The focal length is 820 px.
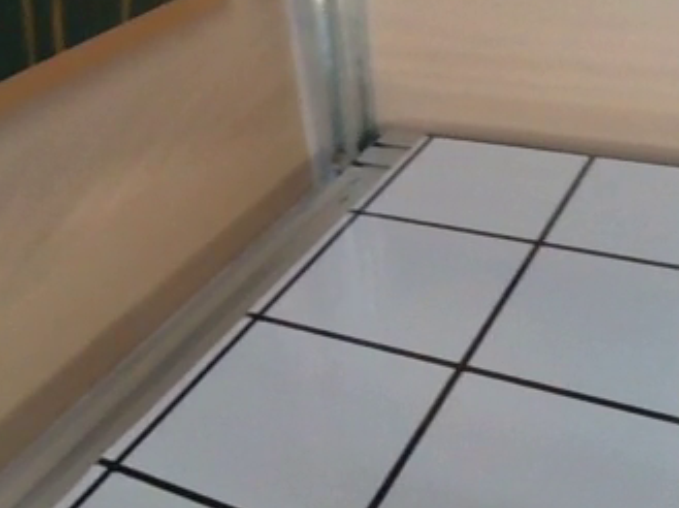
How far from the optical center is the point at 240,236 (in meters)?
0.506

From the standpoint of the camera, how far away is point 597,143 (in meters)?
0.497

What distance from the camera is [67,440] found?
31.7cm

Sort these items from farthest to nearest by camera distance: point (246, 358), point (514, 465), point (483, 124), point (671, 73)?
1. point (483, 124)
2. point (671, 73)
3. point (246, 358)
4. point (514, 465)

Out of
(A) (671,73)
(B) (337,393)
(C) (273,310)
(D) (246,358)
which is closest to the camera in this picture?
(B) (337,393)

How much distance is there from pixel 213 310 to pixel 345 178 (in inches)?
6.15

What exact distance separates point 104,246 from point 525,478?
0.240 meters

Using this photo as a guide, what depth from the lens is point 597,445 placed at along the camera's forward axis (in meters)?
0.282

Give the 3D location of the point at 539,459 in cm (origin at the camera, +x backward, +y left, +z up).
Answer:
(-28.0, -7.1, -7.2)

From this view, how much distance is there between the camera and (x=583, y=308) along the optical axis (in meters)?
0.350

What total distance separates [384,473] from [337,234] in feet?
0.557

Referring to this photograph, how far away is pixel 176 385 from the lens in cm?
34.0

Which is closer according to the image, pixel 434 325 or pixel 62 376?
pixel 434 325

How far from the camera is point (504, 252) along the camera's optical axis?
395 millimetres

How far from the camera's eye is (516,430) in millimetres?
293

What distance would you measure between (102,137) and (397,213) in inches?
6.01

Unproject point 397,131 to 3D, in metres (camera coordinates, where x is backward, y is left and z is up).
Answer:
(-0.563, -0.039, 0.081)

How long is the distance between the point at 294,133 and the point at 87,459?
29.2 cm

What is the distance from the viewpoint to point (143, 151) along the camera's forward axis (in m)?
0.427

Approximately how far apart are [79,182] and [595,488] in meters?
0.268

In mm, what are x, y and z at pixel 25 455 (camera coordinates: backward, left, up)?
(-313, 122, -78)

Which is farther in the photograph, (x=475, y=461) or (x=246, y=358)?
(x=246, y=358)
